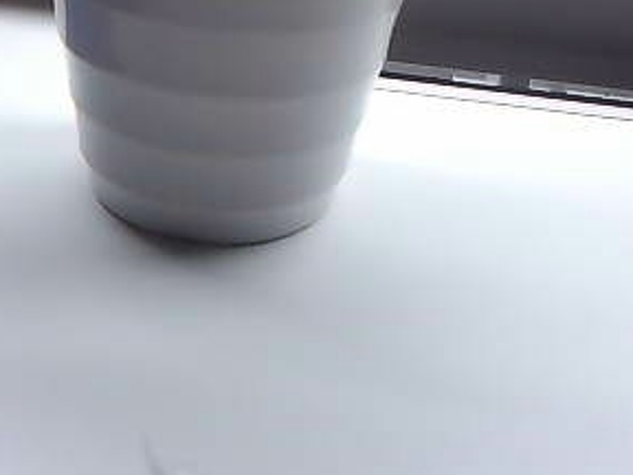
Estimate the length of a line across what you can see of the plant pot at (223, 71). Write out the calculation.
Real size: about 12.5 cm
Edge pixels: (62, 41), (376, 74)
Apparent size = sqrt((376 - 62)^2 + (74 - 41)^2) = 316 px
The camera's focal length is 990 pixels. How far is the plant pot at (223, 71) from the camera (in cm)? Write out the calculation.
Distance from the camera = focal length * real size / apparent size = 990 * 12.5 / 316 = 39.2 cm
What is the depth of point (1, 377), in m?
0.330
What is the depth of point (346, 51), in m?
0.381
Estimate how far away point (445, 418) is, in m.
0.337
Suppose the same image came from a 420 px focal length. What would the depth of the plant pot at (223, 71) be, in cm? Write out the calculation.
Distance from the camera = focal length * real size / apparent size = 420 * 12.5 / 316 = 16.6 cm
